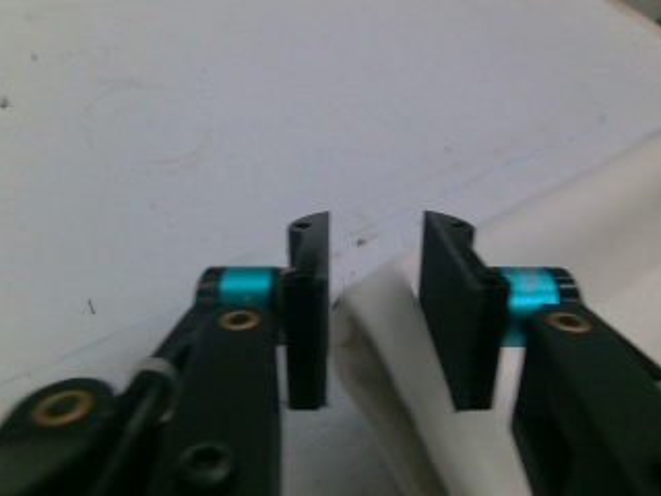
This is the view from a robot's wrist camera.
the point at <529, 164> depth estimate ... 23.7 cm
which nearer the point at <401, 137> or the point at <626, 27> ... the point at <401, 137>
less depth (the point at <7, 313> vs the point at <50, 75>) ... the point at <7, 313>
d(the point at <626, 27>, the point at <401, 137>) ... 35.0 cm
the point at <81, 162> depth (from camera) ... 16.7 cm
range to the point at <27, 65> ... 19.2 cm
Distance (the point at <81, 162>, the point at <529, 164>) ... 21.1 cm
